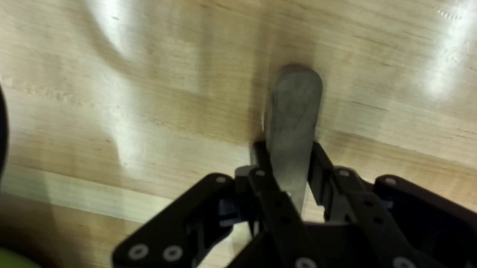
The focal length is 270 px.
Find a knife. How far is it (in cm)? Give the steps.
Position in the image: (294, 111)
Edges: (265, 133), (313, 141)
Size in pixels = √((313 − 265)² + (141 − 133)²) = 49 px
Physical size ≈ 2.7 cm
Depth = focal length × physical size ÷ size in pixels = 270 × 2.7 ÷ 49 = 14.9 cm
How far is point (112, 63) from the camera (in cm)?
14.9
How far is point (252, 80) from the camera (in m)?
0.155
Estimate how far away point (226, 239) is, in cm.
20.5
